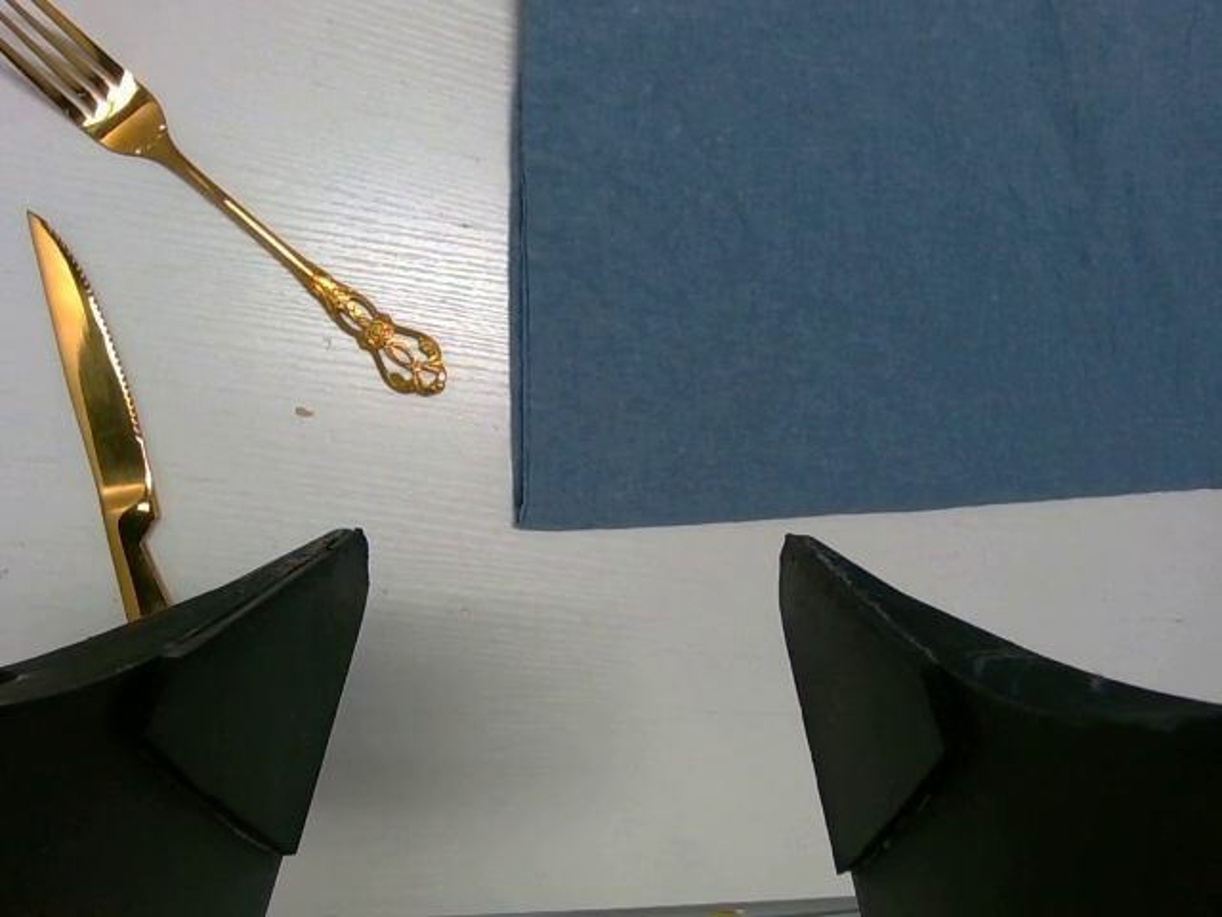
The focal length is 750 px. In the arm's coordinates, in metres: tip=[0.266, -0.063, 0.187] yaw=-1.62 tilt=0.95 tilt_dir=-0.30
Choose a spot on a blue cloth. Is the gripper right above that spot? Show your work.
Blue cloth: at (860, 256)
Where the gripper would land: (451, 512)
Error right in the image ~ 0.196 m
Error up in the image ~ 0.125 m
Image right, in the arm's axes = (cos(yaw), sin(yaw)) = (cos(-1.62), sin(-1.62)) = (-0.049, -0.999)
Image up, in the arm's axes = (-sin(yaw), cos(yaw)) = (0.999, -0.049)
Move = error right * image right + error up * image up = 0.196 * (-0.049, -0.999) + 0.125 * (0.999, -0.049) = (0.115, -0.202) m
New position = tip + move = (0.266, -0.063) + (0.115, -0.202) = (0.381, -0.265) m
Length of the move = sqrt(0.115**2 + (-0.202)**2) = 0.232 m
Lined up (within 0.02 m)? 0.232 >= 0.02, so no
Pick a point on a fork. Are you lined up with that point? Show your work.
Fork: at (90, 86)
Where the gripper would land: (451, 512)
Error right in the image ~ -0.134 m
Error up in the image ~ 0.157 m
Image right, in the arm's axes = (cos(yaw), sin(yaw)) = (cos(-1.62), sin(-1.62)) = (-0.049, -0.999)
Image up, in the arm's axes = (-sin(yaw), cos(yaw)) = (0.999, -0.049)
Move = error right * image right + error up * image up = -0.134 * (-0.049, -0.999) + 0.157 * (0.999, -0.049) = (0.163, 0.126) m
New position = tip + move = (0.266, -0.063) + (0.163, 0.126) = (0.429, 0.063) m
Length of the move = sqrt(0.163**2 + 0.126**2) = 0.206 m
Lined up (within 0.02 m)? 0.206 >= 0.02, so no
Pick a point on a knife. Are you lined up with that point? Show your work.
Knife: at (104, 405)
Where the gripper would land: (451, 512)
Error right in the image ~ -0.129 m
Error up in the image ~ 0.041 m
Image right, in the arm's axes = (cos(yaw), sin(yaw)) = (cos(-1.62), sin(-1.62)) = (-0.049, -0.999)
Image up, in the arm's axes = (-sin(yaw), cos(yaw)) = (0.999, -0.049)
Move = error right * image right + error up * image up = -0.129 * (-0.049, -0.999) + 0.041 * (0.999, -0.049) = (0.047, 0.127) m
New position = tip + move = (0.266, -0.063) + (0.047, 0.127) = (0.313, 0.064) m
Length of the move = sqrt(0.047**2 + 0.127**2) = 0.135 m
Lined up (within 0.02 m)? 0.135 >= 0.02, so no
